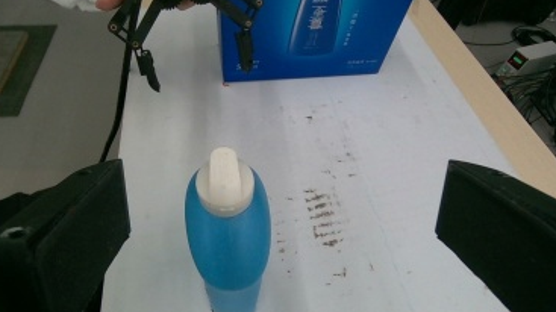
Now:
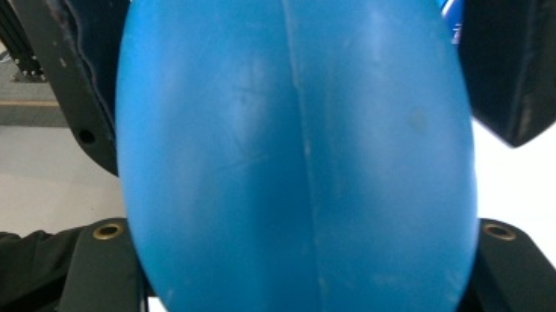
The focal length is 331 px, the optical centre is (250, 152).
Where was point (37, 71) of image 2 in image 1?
out of view
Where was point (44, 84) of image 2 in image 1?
out of view
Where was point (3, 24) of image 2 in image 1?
out of view
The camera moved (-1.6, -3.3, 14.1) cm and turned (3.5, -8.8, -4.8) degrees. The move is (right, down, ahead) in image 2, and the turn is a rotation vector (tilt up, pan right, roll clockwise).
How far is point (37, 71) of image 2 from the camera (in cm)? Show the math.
Match in image 1: out of view, so can't triangulate
Depth ≈ 146.6 cm
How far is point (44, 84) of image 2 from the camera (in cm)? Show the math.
Match in image 1: out of view, so can't triangulate
Depth ≈ 143.7 cm
